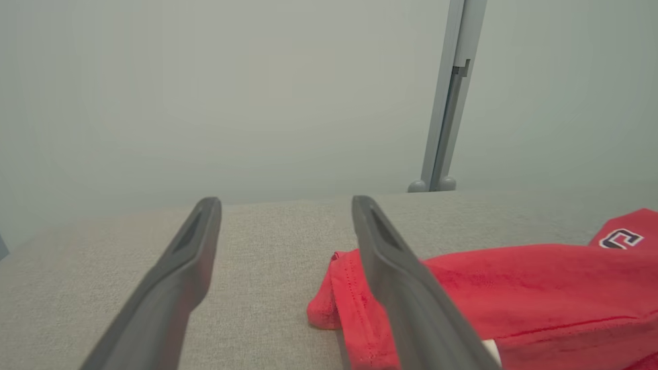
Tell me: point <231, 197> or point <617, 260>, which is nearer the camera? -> point <617, 260>
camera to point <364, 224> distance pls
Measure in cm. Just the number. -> 9.3
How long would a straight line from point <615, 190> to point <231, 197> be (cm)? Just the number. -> 64.5
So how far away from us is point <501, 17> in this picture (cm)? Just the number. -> 65.8
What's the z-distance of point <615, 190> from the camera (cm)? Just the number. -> 49.6
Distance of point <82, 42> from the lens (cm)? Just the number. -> 50.5
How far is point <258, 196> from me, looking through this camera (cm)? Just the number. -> 70.9
